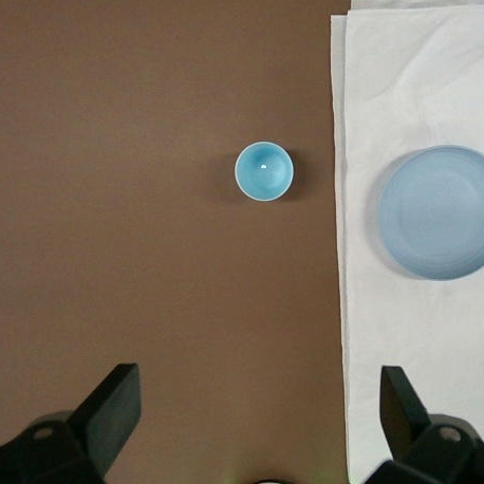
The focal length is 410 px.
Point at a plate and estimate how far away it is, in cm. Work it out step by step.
Location: (445, 204)
Opposite edges: (445, 146), (445, 279)
Size in pixels = 279 − 146 = 133 px
Physical size ≈ 19.7 cm
Depth = focal length × physical size ÷ size in pixels = 410 × 19.7 ÷ 133 = 60.7 cm
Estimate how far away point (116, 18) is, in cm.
58.6
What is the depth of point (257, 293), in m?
0.641
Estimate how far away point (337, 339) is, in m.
0.647
